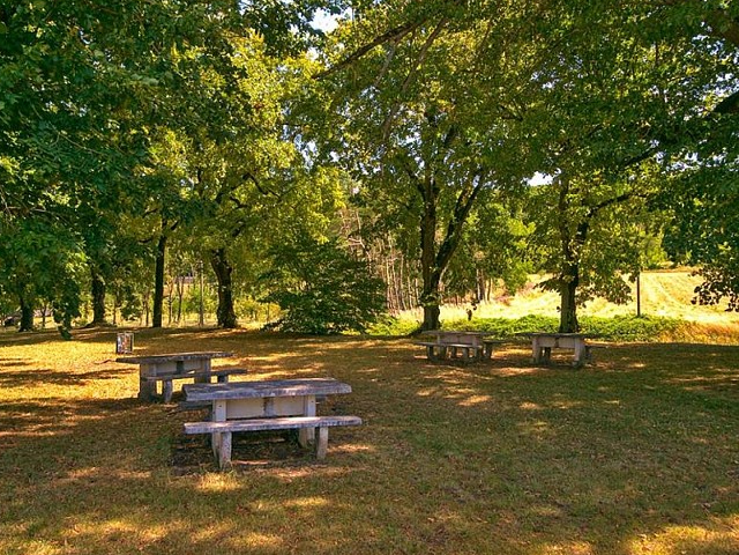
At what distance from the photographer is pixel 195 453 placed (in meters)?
5.49

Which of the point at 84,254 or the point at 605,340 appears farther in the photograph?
the point at 605,340

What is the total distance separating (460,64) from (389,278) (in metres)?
34.4

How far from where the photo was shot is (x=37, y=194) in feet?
19.3

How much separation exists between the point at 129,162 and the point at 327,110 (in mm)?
6072

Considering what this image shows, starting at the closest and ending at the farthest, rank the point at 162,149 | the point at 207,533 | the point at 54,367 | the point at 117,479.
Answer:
1. the point at 207,533
2. the point at 117,479
3. the point at 54,367
4. the point at 162,149

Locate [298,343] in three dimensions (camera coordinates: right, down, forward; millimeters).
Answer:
(-2234, 2087, 17440)

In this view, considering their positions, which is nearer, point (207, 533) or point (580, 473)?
point (207, 533)

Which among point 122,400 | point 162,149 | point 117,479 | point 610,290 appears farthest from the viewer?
point 610,290

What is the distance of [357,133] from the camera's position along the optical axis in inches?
457

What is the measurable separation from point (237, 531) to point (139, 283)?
35.3 meters

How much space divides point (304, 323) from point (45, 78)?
15.4m

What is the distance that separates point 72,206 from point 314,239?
48.7ft

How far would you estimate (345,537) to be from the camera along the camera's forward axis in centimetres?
362

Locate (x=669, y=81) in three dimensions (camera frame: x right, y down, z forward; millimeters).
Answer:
(5477, -3579, 10135)

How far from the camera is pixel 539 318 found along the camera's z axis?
29428 millimetres

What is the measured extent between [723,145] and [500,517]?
6.97 metres

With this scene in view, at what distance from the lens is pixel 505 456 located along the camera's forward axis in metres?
5.41

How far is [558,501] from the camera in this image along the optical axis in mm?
4285

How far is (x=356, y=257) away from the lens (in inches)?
869

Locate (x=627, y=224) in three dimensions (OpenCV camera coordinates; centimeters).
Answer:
(887, -181, 1908)

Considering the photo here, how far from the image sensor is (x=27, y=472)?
4971 millimetres

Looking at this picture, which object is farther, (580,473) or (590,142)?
(590,142)
